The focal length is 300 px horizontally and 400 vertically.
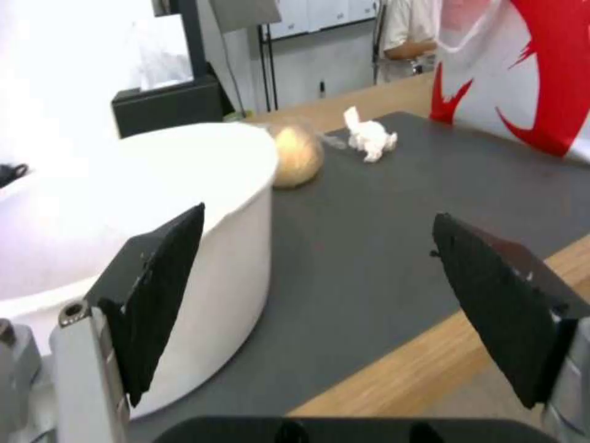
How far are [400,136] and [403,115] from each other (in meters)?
0.120

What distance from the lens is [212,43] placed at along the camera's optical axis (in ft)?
9.282

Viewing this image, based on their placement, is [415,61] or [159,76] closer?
[159,76]

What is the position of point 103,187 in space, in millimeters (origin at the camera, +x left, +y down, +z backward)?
(191, -26, -297)

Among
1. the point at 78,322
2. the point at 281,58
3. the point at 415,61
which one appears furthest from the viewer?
the point at 281,58

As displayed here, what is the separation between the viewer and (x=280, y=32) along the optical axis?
2890 millimetres

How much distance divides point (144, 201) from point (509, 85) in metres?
0.474

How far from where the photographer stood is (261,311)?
9.42 inches

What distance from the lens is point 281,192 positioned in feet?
1.349

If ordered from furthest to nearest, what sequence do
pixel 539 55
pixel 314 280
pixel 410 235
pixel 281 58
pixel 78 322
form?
pixel 281 58, pixel 539 55, pixel 410 235, pixel 314 280, pixel 78 322

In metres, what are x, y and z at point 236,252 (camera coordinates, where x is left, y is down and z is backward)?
(0.035, 0.013, -0.183)

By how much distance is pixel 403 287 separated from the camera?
0.822ft

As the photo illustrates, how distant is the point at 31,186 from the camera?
0.251 metres

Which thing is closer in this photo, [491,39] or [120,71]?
[491,39]

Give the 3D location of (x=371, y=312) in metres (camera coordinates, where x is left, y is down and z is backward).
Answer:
(-0.060, 0.053, -0.233)

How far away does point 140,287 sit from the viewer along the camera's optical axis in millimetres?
81

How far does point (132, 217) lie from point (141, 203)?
0.013 meters

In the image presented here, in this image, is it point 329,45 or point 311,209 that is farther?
point 329,45

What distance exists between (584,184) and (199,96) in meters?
0.606

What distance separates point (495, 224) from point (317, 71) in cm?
336.8

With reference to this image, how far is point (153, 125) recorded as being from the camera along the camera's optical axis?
1.932 feet

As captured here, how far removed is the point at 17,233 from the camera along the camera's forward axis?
230 mm

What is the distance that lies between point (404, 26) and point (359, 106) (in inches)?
65.96
